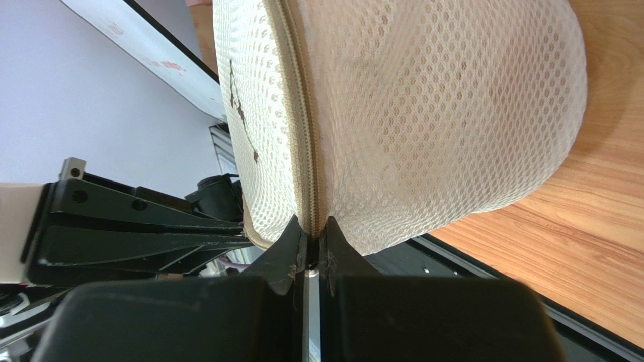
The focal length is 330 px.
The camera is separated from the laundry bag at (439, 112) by 13.7 centimetres.
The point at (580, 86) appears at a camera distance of 16.2 centimetres.
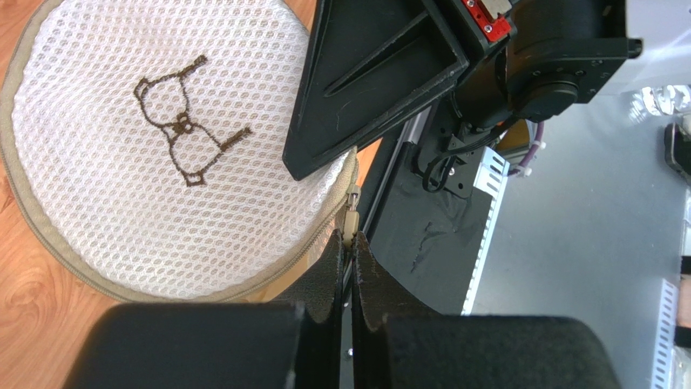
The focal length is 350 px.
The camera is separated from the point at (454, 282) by 33.5 centimetres.
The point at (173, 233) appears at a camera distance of 16.0 centimetres.
